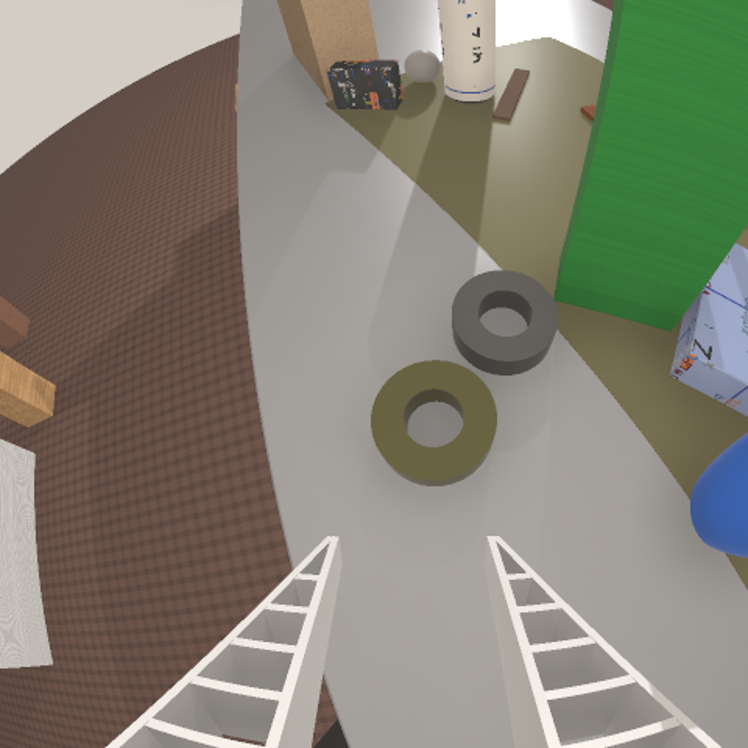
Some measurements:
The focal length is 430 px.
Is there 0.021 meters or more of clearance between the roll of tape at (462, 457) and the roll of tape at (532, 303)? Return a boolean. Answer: False
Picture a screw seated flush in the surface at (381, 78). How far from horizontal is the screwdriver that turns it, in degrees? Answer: Around 0°.
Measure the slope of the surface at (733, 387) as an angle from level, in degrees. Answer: Around 89°.
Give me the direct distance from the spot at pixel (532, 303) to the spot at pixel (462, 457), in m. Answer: Around 0.100 meters.
